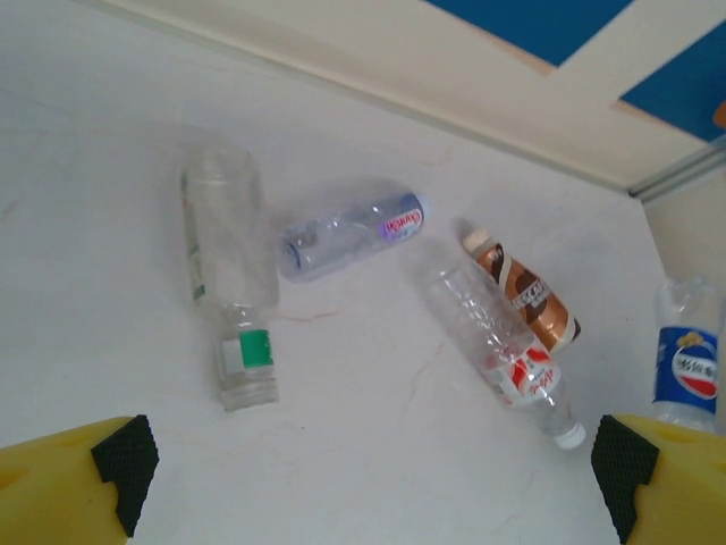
Which direction should the gripper move sideways to give the white cap at 571,439 a wide berth? -> left
Looking at the picture, are the fingertips to the right or to the left of the brown bottle? -> left
Would a 30 inches advance of the gripper push its fingertips past the spot where they're even with the brown bottle? Answer yes or no. -> yes
Would the fingertips move past the white cap at 571,439 with the gripper advancing 20 inches? Answer yes or no. -> yes
